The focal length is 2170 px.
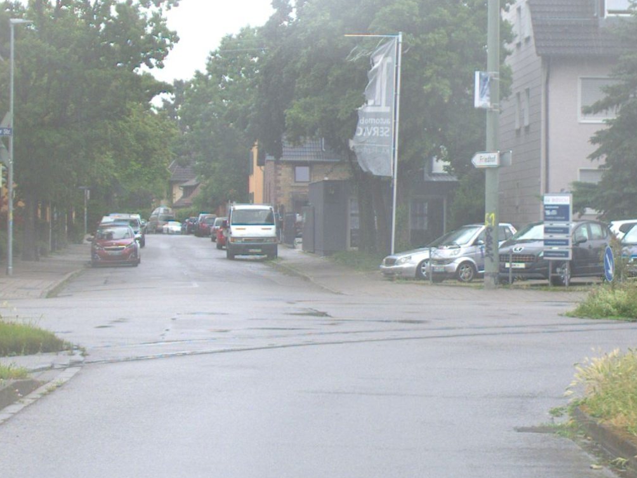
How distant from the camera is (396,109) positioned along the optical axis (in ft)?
206

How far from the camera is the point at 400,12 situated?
64.3 metres

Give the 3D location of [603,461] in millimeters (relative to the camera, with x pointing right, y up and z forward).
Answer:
(1979, -1536, 15090)

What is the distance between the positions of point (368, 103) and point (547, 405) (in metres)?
46.2

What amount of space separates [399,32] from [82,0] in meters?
14.9

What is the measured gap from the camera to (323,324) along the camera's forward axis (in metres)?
31.9

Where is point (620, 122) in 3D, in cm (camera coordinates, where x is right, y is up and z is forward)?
(956, 365, 6904)

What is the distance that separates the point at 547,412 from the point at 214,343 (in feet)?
28.3

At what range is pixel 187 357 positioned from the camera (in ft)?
79.7

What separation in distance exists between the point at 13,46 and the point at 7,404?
1880 inches

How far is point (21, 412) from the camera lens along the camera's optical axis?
1702cm

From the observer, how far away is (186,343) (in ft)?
88.0

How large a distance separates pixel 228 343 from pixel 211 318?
21.5 feet

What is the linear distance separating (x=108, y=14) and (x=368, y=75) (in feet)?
38.2

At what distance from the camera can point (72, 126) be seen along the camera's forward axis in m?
74.4

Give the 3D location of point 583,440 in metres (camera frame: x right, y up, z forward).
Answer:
(2.00, -1.51, 16.44)

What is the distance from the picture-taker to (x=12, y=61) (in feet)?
214

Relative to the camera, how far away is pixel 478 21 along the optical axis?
213 feet
